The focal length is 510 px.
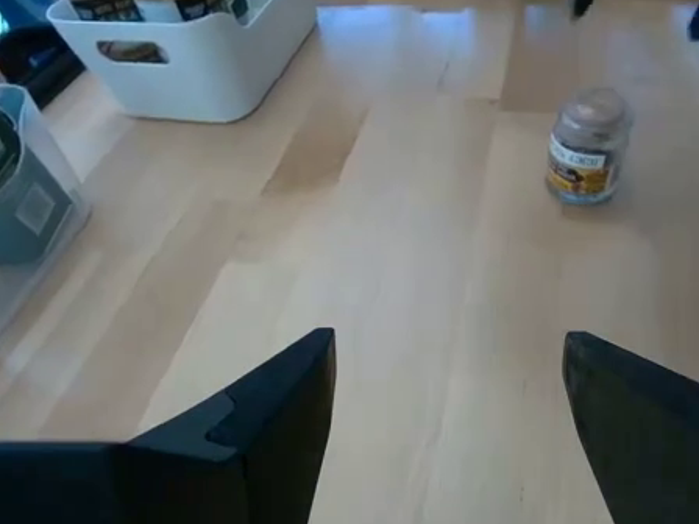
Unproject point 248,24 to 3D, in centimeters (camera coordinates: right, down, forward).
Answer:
(-7.2, -17.2, 37.2)

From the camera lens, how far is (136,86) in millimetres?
389

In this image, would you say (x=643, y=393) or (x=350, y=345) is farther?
(x=350, y=345)

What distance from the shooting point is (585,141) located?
255 millimetres

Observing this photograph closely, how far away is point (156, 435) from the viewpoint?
64 mm

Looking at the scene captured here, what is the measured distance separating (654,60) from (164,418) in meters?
0.401

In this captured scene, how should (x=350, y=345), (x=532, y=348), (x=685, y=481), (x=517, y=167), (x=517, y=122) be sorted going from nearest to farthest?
(x=685, y=481)
(x=532, y=348)
(x=350, y=345)
(x=517, y=167)
(x=517, y=122)

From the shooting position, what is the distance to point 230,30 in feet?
1.142

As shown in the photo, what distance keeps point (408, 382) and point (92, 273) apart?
0.677 feet

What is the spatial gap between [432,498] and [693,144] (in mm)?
265

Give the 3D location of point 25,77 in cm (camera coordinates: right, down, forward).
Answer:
(-28.1, -16.1, 46.3)

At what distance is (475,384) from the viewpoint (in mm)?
227

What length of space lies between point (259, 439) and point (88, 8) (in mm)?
387

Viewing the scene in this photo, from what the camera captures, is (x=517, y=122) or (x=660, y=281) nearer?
(x=660, y=281)

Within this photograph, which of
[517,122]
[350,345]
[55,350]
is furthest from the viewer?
[517,122]

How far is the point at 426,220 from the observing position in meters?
0.297

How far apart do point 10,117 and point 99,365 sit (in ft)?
0.533

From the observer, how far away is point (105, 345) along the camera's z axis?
0.925 ft

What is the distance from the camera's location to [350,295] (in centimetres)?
27.2

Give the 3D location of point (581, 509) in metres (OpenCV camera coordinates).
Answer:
(0.090, 0.096, 0.188)

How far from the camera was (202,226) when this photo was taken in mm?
327

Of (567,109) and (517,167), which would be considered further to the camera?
(517,167)

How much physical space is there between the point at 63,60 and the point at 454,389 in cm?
45.5
